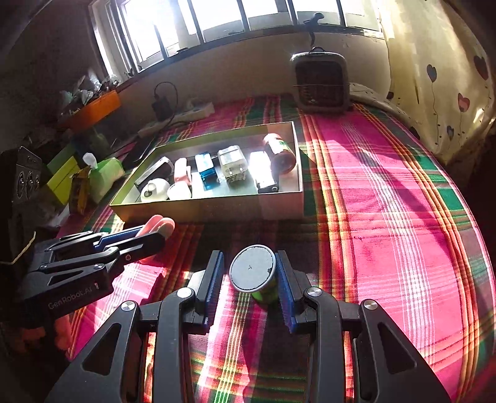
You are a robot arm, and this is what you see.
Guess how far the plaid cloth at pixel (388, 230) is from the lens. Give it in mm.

The camera is 139 millimetres from the plaid cloth at pixel (388, 230).

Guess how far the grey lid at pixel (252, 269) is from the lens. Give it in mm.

The camera is 103 millimetres from the grey lid at pixel (252, 269).

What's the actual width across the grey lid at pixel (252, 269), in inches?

It measures about 1.2 inches.

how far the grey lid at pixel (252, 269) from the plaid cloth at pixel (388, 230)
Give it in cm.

Straight line: 13.2 centimetres.

